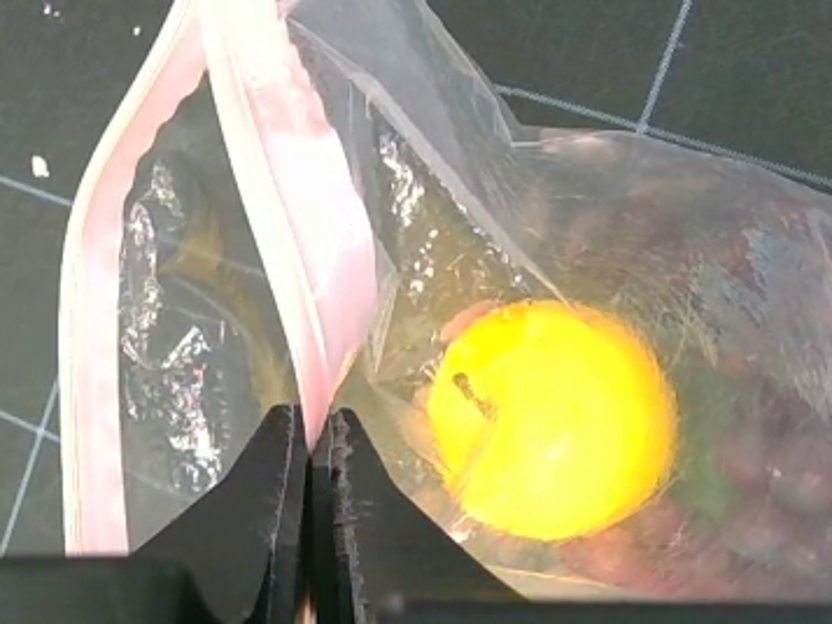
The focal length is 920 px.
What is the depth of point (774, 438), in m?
0.339
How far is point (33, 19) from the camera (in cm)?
44.4
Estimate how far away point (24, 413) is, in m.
0.441
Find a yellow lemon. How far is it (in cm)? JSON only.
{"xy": [555, 420], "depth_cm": 28.2}
